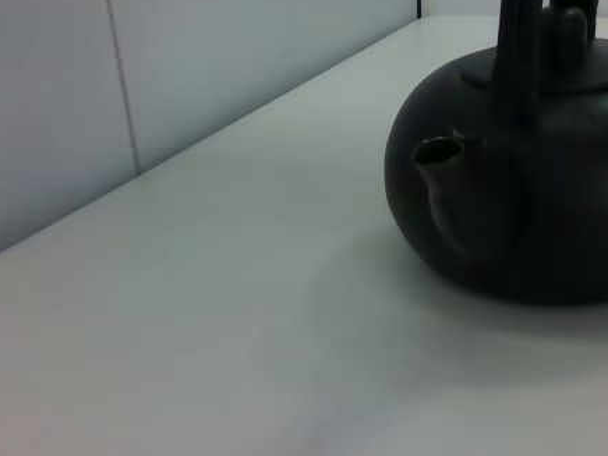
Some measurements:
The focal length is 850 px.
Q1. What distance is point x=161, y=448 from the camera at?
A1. 28.4 centimetres, roughly.

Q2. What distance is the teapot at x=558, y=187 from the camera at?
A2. 30.0 centimetres, roughly.

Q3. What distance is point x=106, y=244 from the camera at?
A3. 43.1 centimetres, roughly.

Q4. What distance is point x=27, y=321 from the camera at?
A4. 36.8 centimetres, roughly.

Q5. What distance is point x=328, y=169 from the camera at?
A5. 49.5 centimetres, roughly.

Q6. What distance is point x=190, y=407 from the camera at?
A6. 30.2 centimetres, roughly.

